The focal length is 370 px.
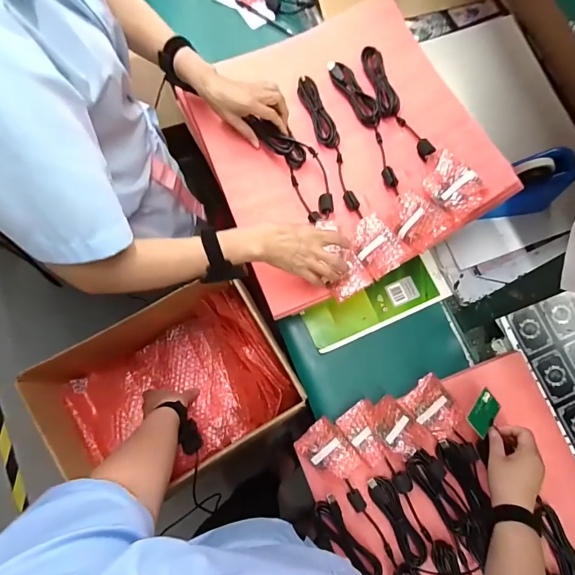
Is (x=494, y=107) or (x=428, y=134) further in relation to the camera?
(x=494, y=107)

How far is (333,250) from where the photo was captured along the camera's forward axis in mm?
631

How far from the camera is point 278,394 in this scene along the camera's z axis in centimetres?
67.4

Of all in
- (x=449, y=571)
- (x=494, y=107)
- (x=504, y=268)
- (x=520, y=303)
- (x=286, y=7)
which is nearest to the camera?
(x=520, y=303)

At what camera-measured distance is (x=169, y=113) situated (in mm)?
982

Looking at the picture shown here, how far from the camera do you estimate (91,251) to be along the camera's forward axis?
44.6 centimetres

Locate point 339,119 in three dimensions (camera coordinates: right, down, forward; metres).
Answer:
(0.101, -0.306, 0.707)

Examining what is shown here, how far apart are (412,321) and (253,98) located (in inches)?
18.68

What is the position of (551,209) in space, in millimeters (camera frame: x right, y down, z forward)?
(503, -146, 671)

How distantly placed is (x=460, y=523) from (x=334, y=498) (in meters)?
0.212

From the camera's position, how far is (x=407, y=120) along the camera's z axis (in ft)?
2.158

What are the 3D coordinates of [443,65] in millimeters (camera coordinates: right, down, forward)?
(343, -476, 818)

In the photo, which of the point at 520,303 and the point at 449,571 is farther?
the point at 449,571

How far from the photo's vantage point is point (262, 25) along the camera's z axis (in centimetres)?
87.6

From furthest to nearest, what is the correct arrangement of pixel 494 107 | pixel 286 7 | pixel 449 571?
1. pixel 286 7
2. pixel 494 107
3. pixel 449 571

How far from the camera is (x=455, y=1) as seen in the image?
2.714 feet

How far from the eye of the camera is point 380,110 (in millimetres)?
679

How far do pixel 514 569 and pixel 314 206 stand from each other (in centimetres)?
58.8

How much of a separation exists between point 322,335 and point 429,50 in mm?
666

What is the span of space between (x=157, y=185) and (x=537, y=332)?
72.4 centimetres

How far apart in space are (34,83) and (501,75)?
0.826 metres

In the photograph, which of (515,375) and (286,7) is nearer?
(515,375)

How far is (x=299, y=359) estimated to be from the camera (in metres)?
0.684
